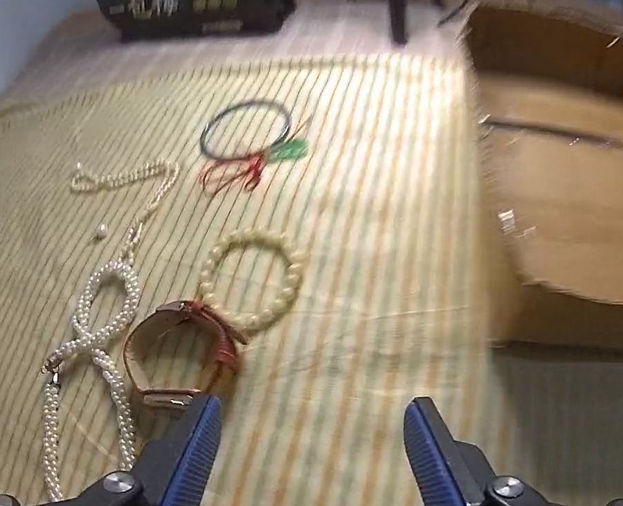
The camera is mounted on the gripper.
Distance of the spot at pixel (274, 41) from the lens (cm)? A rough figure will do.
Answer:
40 centimetres
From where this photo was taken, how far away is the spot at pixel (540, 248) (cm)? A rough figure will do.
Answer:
21 centimetres
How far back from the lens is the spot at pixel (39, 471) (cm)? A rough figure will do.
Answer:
18 centimetres
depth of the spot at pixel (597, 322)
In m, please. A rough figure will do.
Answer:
0.14 metres
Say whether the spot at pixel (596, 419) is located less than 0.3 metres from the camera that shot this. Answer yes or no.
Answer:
yes
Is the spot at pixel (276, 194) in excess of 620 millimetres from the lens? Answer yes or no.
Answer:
no
